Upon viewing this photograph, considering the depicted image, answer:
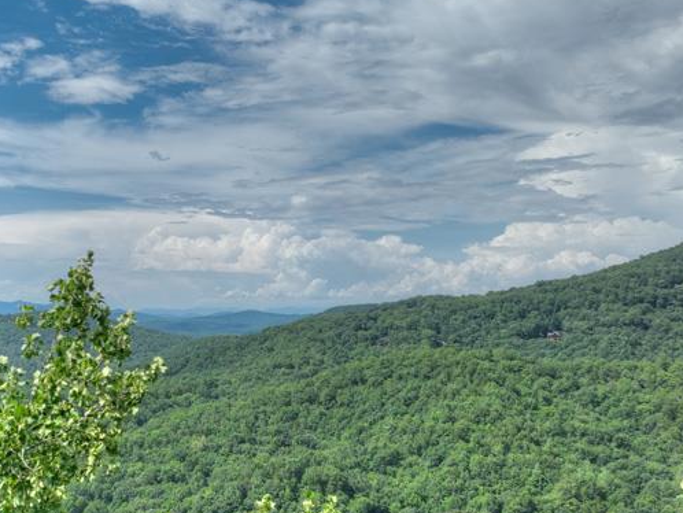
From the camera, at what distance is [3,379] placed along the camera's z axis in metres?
12.0

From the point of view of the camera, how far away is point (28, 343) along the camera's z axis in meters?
11.5

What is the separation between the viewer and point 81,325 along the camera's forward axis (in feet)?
40.1

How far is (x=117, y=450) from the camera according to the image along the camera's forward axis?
1149cm

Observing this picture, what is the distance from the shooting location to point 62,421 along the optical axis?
10.9 metres

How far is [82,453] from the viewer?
11070mm

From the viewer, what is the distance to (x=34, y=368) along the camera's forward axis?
12.5 metres

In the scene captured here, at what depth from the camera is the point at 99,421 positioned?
11.4 metres
